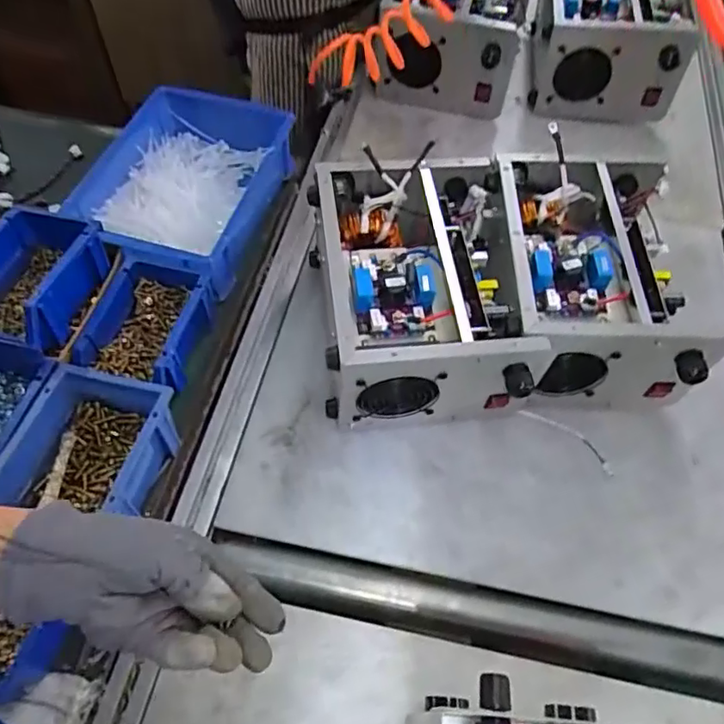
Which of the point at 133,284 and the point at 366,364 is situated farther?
the point at 133,284

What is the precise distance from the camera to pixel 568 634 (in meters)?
0.578

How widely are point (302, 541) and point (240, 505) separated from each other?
0.077 m

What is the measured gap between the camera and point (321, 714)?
1.727 ft

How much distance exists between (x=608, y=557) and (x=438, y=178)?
0.468 m

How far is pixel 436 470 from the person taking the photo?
2.121 ft

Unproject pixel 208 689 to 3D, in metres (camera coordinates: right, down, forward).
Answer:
(-0.142, 0.305, 0.534)

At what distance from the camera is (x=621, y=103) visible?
94.2 cm

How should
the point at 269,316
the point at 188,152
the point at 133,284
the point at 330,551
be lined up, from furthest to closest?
the point at 188,152, the point at 269,316, the point at 133,284, the point at 330,551

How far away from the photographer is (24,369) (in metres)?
0.619

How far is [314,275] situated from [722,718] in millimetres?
655

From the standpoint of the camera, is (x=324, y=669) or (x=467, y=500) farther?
(x=467, y=500)

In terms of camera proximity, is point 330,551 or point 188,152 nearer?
point 330,551

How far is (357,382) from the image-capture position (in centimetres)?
57.2

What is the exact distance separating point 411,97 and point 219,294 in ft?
1.686

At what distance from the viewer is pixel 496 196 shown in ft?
2.340

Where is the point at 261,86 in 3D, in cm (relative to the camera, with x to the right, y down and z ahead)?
(-18.1, -49.4, 106.8)

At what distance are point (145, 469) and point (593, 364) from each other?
1.575ft

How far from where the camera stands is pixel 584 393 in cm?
66.9

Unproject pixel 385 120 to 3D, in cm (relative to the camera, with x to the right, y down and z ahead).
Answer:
(3.8, -39.2, 95.8)

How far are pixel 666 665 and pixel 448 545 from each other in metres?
0.244

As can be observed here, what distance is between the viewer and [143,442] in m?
0.570

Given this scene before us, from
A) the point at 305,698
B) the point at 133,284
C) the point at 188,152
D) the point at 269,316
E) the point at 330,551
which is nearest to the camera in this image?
the point at 305,698
